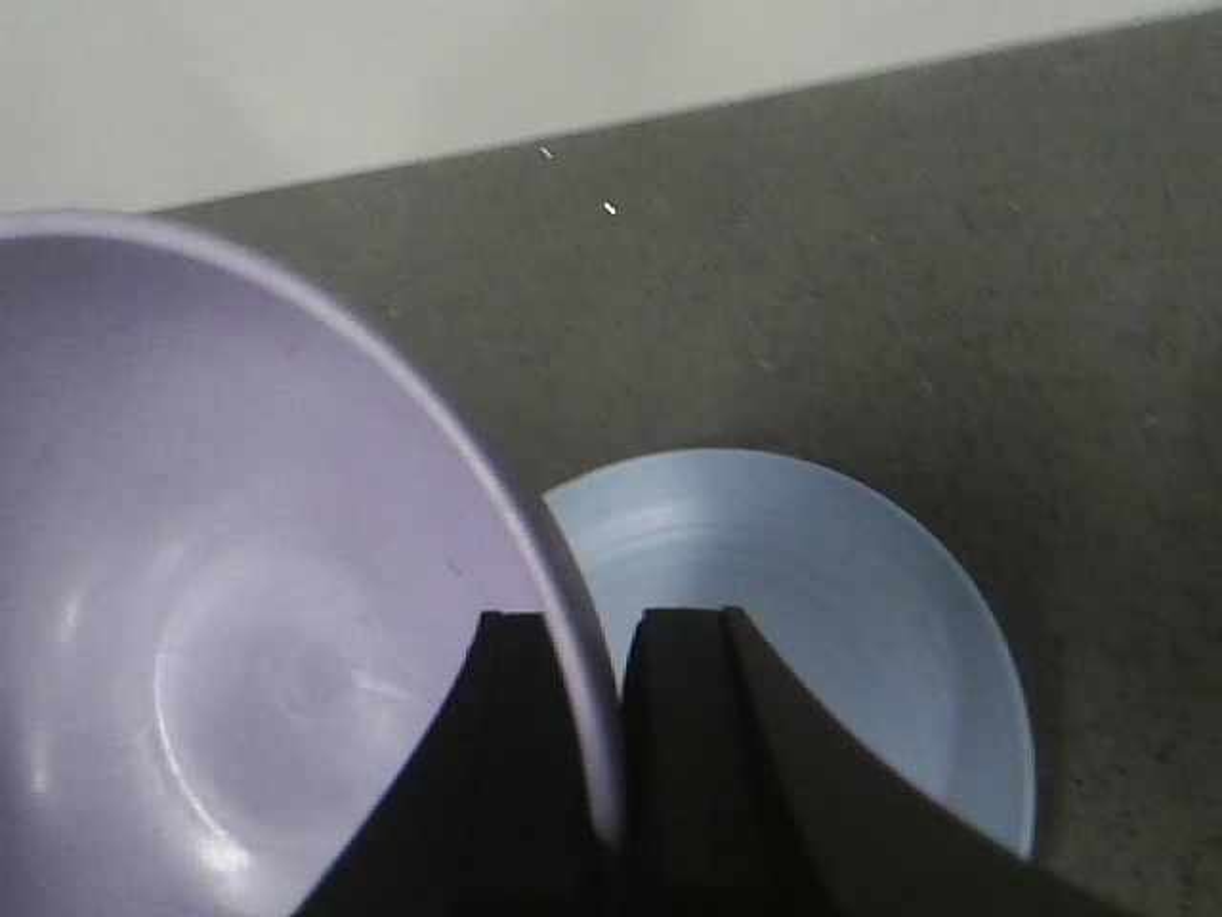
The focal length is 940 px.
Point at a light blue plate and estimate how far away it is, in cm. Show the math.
Position in the image: (867, 606)
Endpoints: (547, 495), (1024, 705)
Size in the image = √((1024 − 547)² + (705 − 495)²) = 521 px
Real size ≈ 18.5 cm
Distance from the camera = focal length × real size ÷ size in the image = 940 × 18.5 ÷ 521 = 33.4 cm
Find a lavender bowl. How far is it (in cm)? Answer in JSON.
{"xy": [260, 539], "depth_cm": 15.2}
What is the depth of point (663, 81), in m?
0.561
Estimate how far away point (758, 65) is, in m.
0.536
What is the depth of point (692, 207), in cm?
51.0
